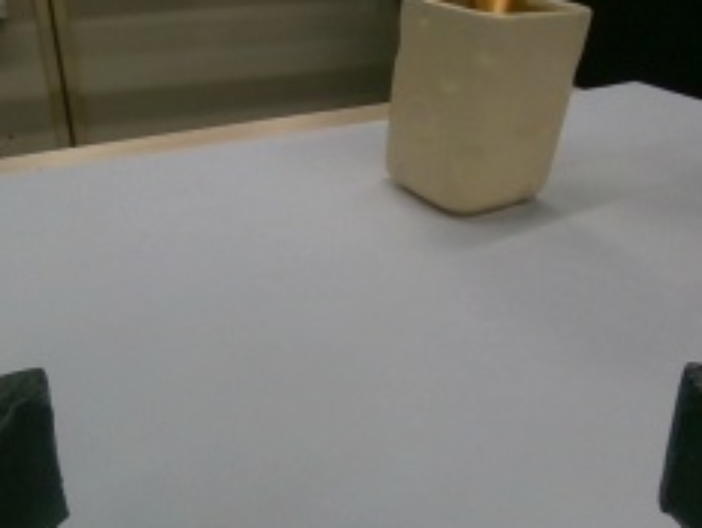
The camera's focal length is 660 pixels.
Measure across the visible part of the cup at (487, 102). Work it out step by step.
Real size ~ 9.8 cm
Edges: (392, 91), (565, 112)
Size in pixels = sqrt((565 - 392)**2 + (112 - 91)**2) = 174 px
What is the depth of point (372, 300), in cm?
30.8
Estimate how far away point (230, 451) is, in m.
0.225
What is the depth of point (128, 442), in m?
0.227
